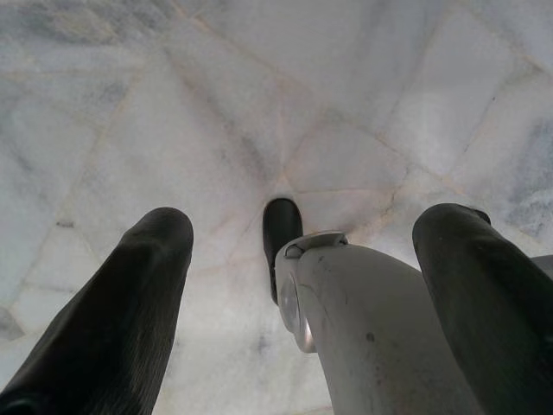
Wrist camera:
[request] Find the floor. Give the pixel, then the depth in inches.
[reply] 363,103, 23.0 in
